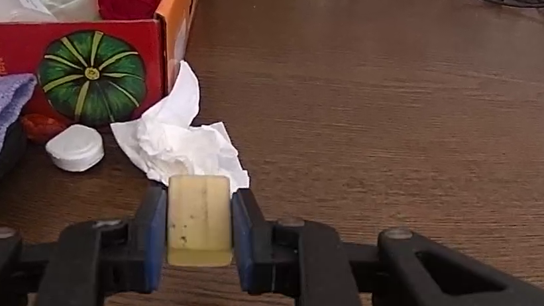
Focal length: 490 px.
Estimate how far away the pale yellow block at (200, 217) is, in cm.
12.9
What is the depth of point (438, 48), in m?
0.357
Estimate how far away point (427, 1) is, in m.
0.439
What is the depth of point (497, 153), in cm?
24.5
